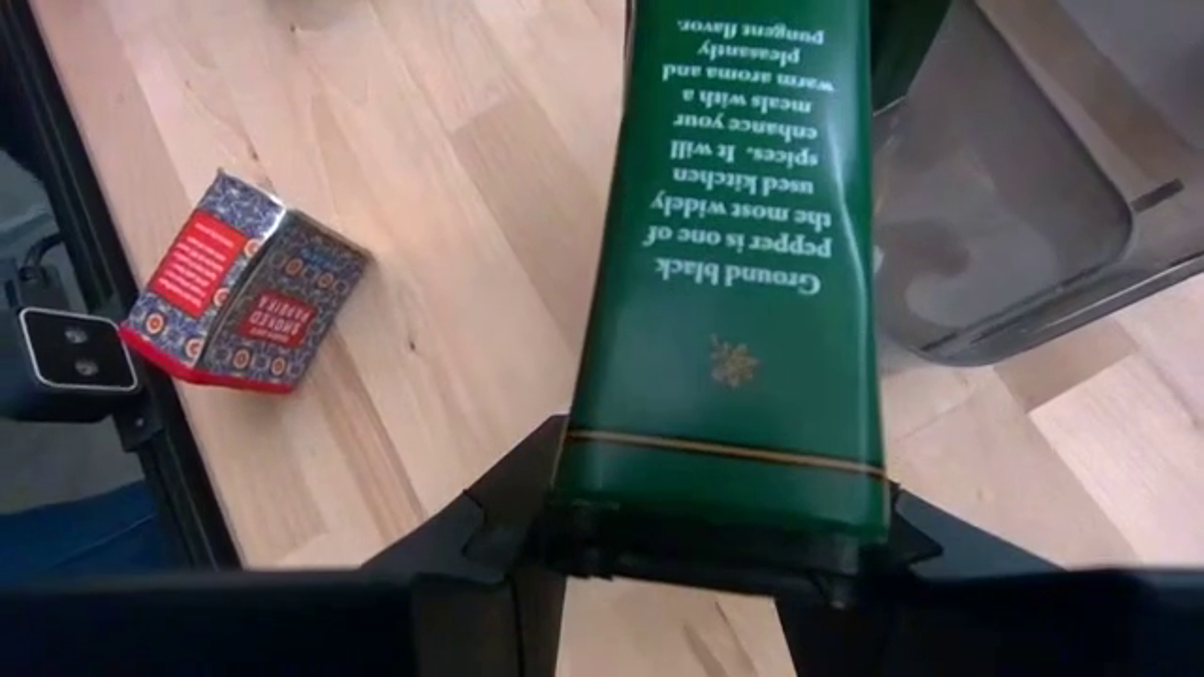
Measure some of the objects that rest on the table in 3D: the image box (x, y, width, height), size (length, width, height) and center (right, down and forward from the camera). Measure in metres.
1. smoked paprika tin: [120, 171, 249, 222]; [0.079, 0.041, 0.068]; [-0.149, -0.019, 0.268] m

